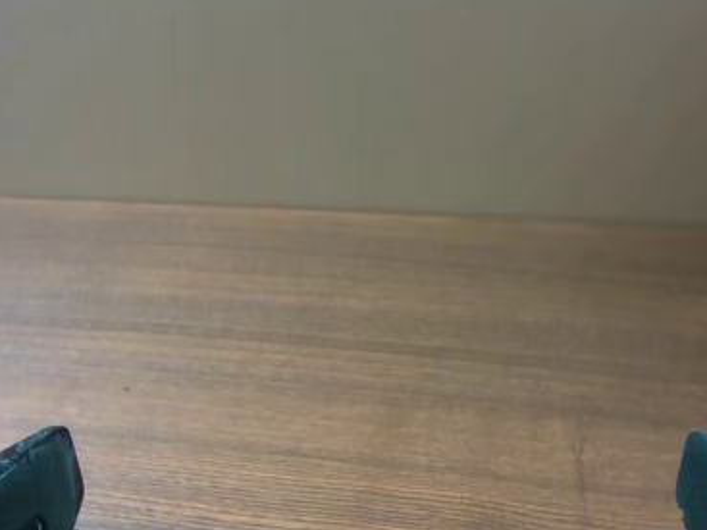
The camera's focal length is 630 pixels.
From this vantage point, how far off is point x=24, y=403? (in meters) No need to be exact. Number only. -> 0.40
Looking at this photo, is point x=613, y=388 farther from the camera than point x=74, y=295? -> No.
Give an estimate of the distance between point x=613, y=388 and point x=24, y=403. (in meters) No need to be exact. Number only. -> 0.36
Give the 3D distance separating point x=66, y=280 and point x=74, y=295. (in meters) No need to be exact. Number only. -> 0.03
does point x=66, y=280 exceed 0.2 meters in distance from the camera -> Yes.
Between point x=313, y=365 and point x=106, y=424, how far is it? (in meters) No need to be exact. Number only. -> 0.13
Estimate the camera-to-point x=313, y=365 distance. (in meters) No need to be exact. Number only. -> 0.42
